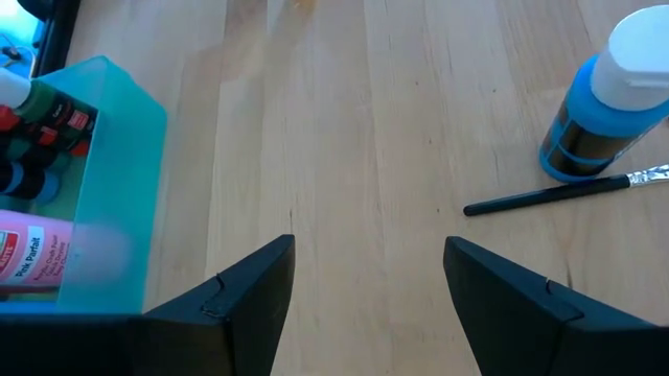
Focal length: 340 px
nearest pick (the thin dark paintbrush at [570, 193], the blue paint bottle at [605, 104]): The blue paint bottle
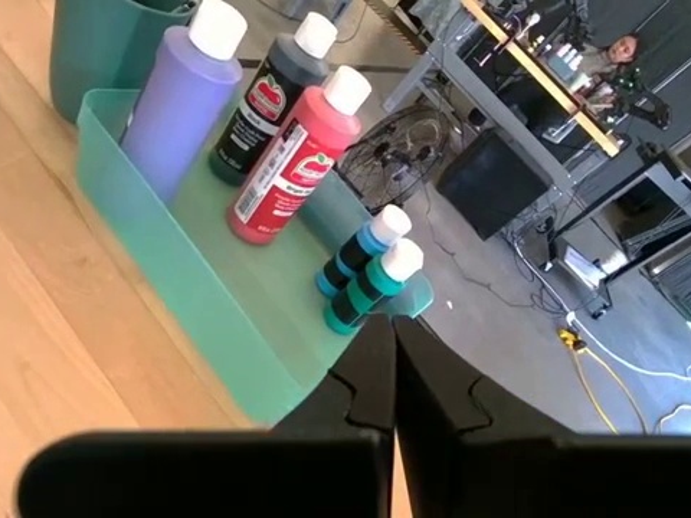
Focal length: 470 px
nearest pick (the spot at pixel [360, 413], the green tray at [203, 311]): The spot at pixel [360, 413]
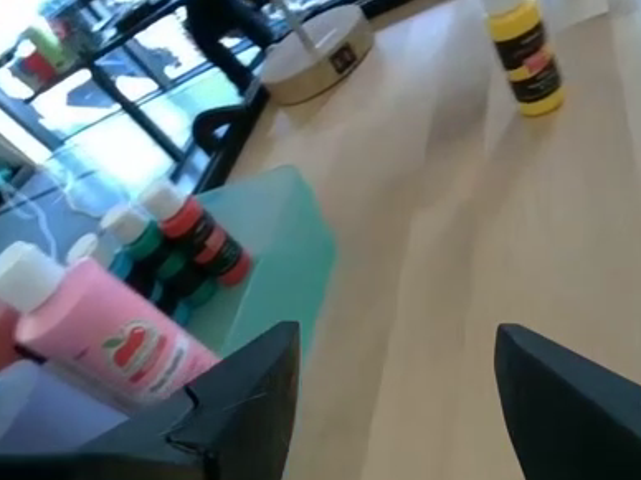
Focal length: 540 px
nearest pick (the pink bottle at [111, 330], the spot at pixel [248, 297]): The pink bottle at [111, 330]
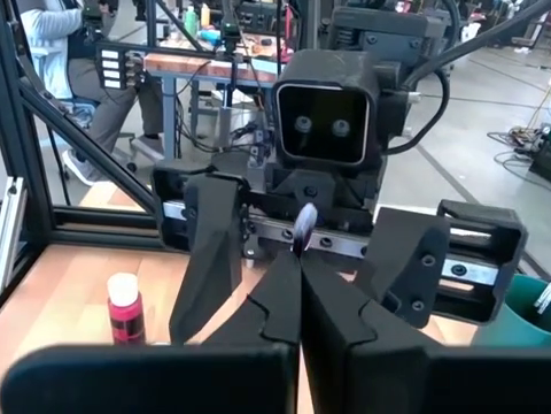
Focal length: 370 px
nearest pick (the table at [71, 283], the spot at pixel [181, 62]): The table at [71, 283]
